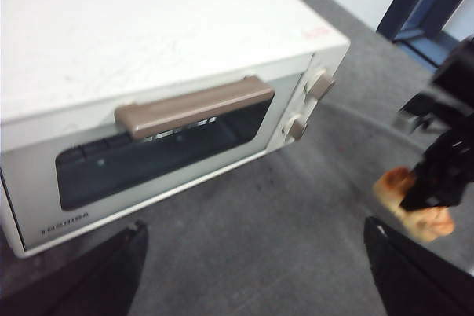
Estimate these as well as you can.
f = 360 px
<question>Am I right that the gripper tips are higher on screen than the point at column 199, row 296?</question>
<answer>yes</answer>
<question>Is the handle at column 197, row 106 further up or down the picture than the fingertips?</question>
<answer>up</answer>
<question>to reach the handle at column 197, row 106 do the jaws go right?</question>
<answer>no</answer>
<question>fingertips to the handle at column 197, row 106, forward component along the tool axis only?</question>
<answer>16.3 cm</answer>
